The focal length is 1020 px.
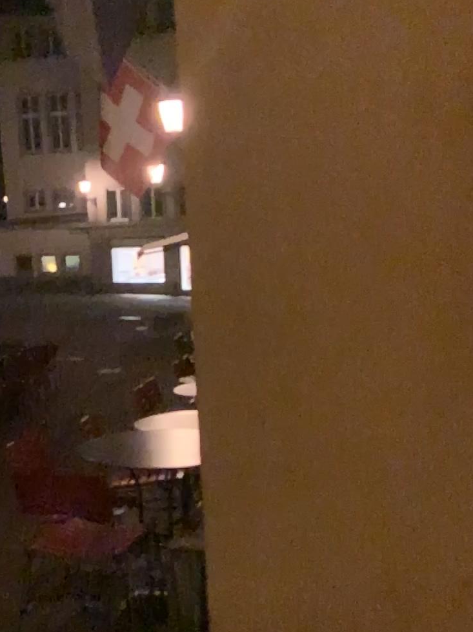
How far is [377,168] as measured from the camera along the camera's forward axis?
2.38 m

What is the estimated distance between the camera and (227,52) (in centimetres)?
255

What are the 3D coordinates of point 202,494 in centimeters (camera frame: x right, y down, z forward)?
(-9, 49, 281)

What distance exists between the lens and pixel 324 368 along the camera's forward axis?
2.52 metres

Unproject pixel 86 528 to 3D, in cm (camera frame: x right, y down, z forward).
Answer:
(-58, 82, 391)

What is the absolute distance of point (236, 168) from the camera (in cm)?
258

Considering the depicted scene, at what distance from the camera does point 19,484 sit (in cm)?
390

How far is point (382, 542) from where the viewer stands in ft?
8.21

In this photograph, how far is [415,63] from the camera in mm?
2307

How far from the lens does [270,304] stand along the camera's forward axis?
101 inches

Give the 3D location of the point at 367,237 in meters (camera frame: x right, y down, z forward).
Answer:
(0.30, -0.18, 2.42)

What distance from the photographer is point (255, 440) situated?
8.67ft
